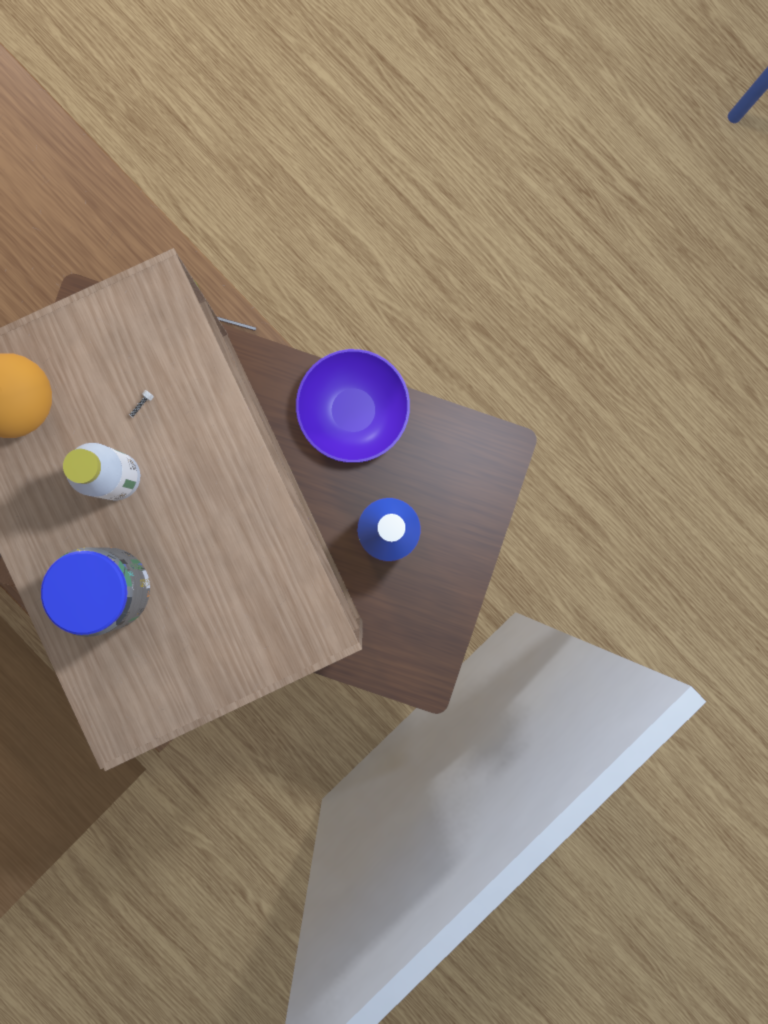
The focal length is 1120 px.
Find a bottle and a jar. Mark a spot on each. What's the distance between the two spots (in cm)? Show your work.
Bottle: pixel (389, 529), depth ~ 123.1 cm
Jar: pixel (95, 590), depth ~ 99.3 cm
Offset in the image plane ~ 26.8 cm
Depth offset = 123.1 - 99.3 = 23.8 cm
Distance = sqrt(offset in the image plane**2 + depth offset**2) = sqrt(26.8**2 + 23.8**2) = 35.8 cm
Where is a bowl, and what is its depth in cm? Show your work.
Pixel: (353, 405)
Edge pixels: (313, 365), (392, 444)
Span in pixels = sqrt((392 - 313)**2 + (444 - 365)**2) = 112 px
Actual span ~ 15.0 cm
Distance from the camera = focal length * actual span / span in pixels = 1120 * 15.0 / 112 = 150.0 cm
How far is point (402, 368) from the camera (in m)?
2.248
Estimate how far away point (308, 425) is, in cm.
150.5
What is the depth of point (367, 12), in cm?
227.0
